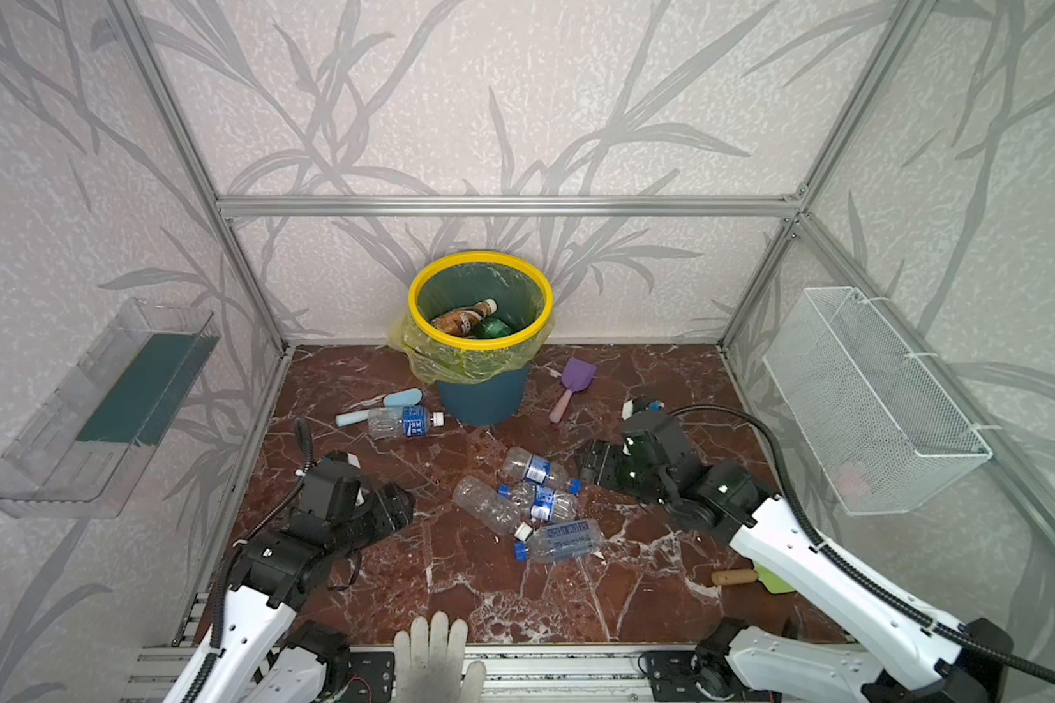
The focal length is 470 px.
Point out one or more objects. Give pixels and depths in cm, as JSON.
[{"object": "brown tea bottle", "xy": [455, 323], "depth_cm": 97.8}, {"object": "clear ribbed bottle white cap", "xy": [501, 513], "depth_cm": 87.7}, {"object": "green soda bottle", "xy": [485, 328], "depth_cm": 103.1}, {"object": "white knit glove", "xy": [434, 691], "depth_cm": 73.6}, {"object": "aluminium base rail", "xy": [361, 677], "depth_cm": 74.4}, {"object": "teal bin with yellow rim", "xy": [499, 402], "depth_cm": 111.3}]
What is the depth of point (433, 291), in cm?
97.4
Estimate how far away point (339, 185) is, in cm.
95.8
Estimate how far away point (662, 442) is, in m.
0.547
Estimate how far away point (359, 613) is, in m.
0.821
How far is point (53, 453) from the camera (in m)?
0.626
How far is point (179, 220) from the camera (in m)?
0.886
